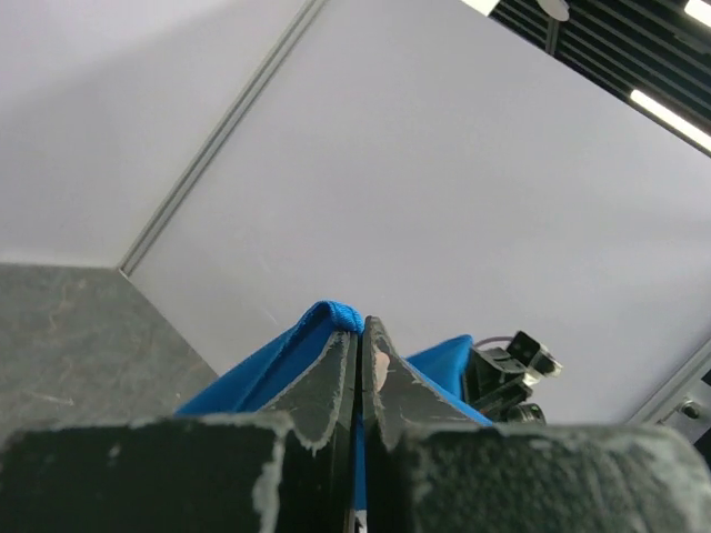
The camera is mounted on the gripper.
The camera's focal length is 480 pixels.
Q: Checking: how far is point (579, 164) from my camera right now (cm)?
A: 89.4 cm.
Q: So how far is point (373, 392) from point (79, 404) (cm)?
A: 78.8 cm.
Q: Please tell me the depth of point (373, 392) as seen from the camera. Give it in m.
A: 0.088 m.
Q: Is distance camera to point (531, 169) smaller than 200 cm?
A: Yes.
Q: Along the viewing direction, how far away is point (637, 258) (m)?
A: 0.861 m.
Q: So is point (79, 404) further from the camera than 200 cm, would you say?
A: No.
